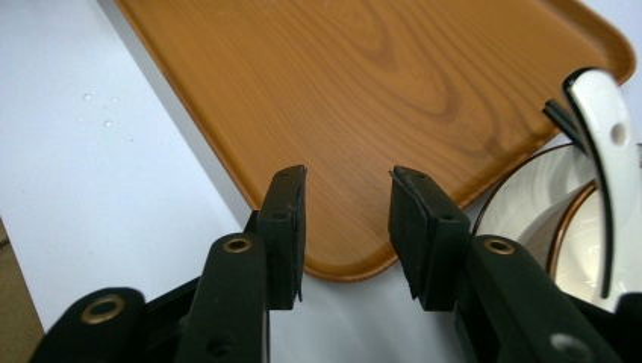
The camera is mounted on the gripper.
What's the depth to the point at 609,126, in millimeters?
90mm, roughly.
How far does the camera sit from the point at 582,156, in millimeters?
159mm from the camera.
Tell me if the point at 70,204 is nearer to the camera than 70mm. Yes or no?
no
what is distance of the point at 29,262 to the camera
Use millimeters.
Close to 143mm.
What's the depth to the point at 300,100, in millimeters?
187mm from the camera.
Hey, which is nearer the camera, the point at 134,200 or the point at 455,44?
The point at 134,200, by the look of it.
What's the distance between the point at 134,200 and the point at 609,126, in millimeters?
My estimate is 184mm.
